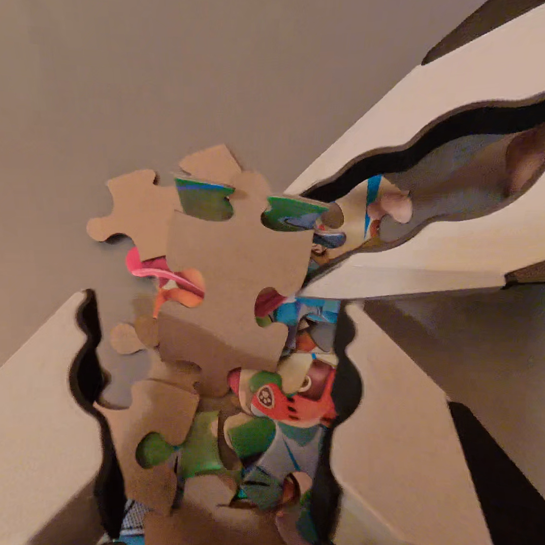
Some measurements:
**Is the camera more than 10 centimetres away from the spot at (94, 454)? Answer in JSON.**
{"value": false}

**Estimate the distance between the camera and the spot at (102, 424). Report lengths in cm. Answer in JSON.**
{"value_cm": 7.5}

**Checking: how far is the spot at (81, 159) from my camera right now in cm? Answer in JSON.**
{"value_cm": 18.2}

